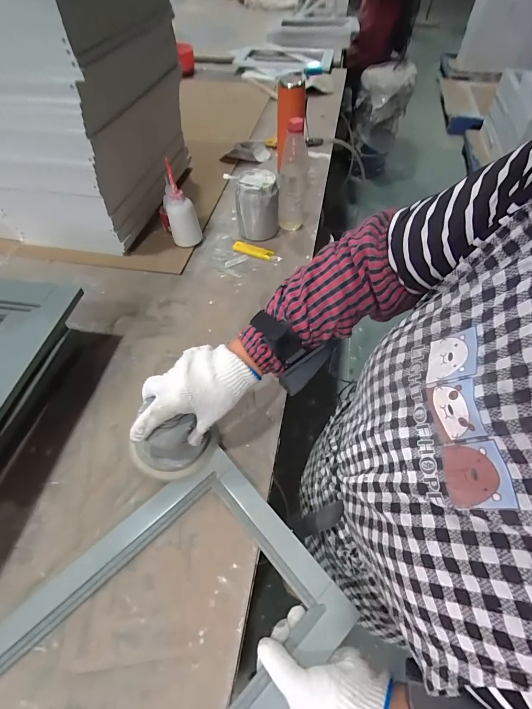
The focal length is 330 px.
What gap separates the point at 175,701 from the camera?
0.31 m

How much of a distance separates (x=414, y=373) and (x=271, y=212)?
54.3 cm

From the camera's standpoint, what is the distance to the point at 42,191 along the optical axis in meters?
0.59

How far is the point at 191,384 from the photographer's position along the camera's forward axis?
1.206 feet

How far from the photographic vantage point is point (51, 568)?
37.7 centimetres

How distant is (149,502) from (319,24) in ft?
7.00

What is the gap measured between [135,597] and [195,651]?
84 mm

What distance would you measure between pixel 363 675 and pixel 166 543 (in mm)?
237

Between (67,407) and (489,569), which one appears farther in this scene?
(67,407)

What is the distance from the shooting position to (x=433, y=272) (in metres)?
0.29

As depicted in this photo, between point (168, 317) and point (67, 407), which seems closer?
point (67, 407)

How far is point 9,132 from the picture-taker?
50.1 centimetres

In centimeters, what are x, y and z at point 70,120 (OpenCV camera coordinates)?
(-28.5, -34.2, 47.8)

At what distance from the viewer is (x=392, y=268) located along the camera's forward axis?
0.33 metres

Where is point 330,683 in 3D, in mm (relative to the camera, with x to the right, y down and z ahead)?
(57, 292, 292)

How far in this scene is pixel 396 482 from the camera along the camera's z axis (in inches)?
9.11

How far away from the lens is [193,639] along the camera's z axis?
1.122 feet

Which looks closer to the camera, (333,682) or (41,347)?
(333,682)

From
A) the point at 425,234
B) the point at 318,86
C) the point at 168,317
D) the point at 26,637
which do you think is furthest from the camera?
the point at 318,86

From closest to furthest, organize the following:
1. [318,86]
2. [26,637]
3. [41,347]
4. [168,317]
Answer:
[26,637], [41,347], [168,317], [318,86]

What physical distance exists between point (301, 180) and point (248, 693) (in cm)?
76.7

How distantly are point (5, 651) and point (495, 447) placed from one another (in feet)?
1.59

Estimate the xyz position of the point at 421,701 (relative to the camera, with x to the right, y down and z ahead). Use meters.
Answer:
(0.120, 0.267, 0.252)
